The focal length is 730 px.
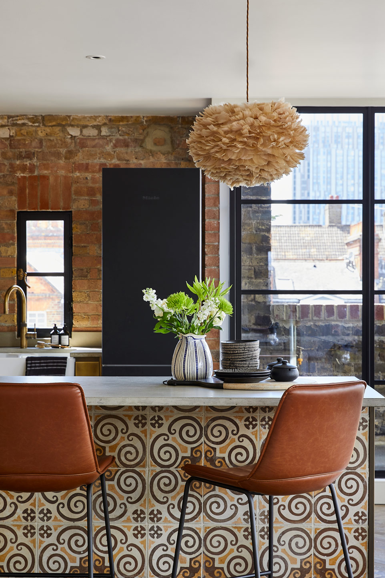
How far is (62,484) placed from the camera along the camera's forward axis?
8.15 ft

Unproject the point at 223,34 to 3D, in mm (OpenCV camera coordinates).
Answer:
(160, -1314, 3781)

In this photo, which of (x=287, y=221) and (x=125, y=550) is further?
(x=287, y=221)

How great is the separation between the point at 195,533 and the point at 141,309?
2.18m

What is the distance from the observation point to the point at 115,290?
4941mm

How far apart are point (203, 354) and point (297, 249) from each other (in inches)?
86.3

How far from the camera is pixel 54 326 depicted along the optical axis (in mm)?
5657

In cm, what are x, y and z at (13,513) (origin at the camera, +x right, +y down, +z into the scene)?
(-74, 92, 297)

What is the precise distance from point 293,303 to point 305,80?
1.51 meters

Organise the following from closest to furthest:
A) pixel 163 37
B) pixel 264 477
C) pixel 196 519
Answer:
pixel 264 477, pixel 196 519, pixel 163 37

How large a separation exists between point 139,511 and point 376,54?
2.83m

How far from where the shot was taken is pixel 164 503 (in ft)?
9.76

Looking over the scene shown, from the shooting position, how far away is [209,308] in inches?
123

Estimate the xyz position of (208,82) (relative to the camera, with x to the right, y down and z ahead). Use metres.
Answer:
(0.10, -1.32, 4.67)

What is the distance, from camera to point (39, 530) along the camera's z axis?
9.75 ft

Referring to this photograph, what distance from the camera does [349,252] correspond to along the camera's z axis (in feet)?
16.9

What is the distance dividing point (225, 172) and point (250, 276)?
229 cm

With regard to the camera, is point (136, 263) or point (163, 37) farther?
point (136, 263)

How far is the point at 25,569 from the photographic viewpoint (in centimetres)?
296

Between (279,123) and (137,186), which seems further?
(137,186)

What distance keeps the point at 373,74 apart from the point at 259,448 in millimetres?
2669

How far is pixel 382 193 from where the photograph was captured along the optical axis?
5.14 metres

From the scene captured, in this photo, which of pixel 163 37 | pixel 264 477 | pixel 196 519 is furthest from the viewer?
pixel 163 37
